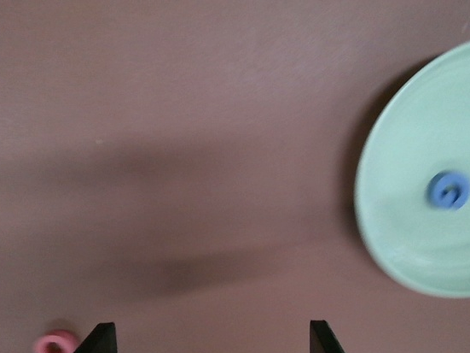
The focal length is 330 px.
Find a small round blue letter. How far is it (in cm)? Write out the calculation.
Pixel: (448, 191)
Edge pixels: (448, 171), (448, 208)
Apparent size = 208 - 171 = 37 px
Physical size ≈ 3.0 cm
Depth = focal length × physical size / apparent size = 330 × 3.0 / 37 = 26.8 cm
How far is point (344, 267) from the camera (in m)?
0.287
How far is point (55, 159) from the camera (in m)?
0.251
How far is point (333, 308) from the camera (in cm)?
29.8
